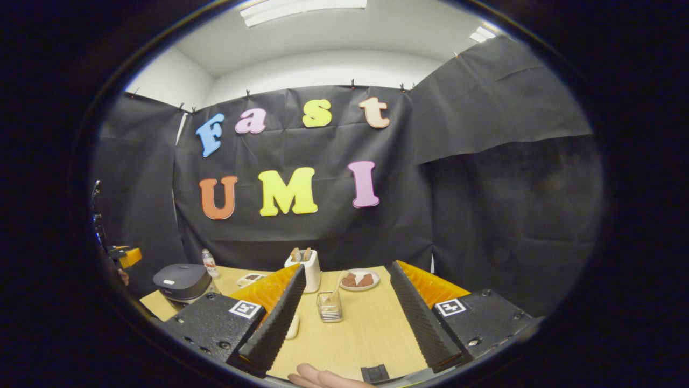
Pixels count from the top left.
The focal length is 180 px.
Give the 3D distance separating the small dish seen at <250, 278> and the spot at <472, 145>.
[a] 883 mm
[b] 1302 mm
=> [b] 1302 mm
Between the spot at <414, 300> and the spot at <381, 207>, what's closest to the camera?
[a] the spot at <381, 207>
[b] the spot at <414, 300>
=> [b] the spot at <414, 300>
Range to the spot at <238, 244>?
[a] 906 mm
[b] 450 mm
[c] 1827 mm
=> [a] 906 mm
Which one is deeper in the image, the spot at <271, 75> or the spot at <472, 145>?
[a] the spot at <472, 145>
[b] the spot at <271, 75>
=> [b] the spot at <271, 75>
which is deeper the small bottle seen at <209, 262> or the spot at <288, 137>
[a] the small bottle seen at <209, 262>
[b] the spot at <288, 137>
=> [b] the spot at <288, 137>
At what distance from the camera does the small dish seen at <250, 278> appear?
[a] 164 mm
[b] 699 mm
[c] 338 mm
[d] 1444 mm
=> [b] 699 mm
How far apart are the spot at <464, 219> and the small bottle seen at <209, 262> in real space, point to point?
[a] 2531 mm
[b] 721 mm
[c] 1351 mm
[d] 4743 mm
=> [c] 1351 mm
